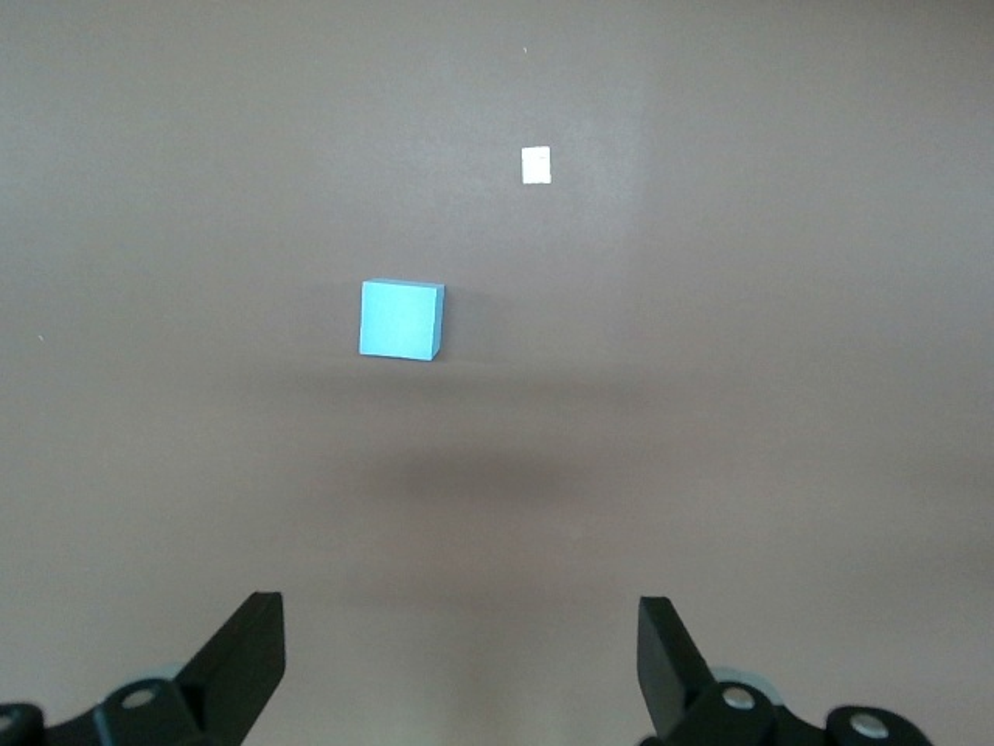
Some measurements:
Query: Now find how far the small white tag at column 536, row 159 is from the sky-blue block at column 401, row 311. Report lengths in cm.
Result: 18.0 cm
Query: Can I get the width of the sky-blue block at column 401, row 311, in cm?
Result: 6.5 cm
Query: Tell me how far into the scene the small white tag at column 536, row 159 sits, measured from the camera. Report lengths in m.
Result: 0.521 m
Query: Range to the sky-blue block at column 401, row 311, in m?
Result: 0.483 m
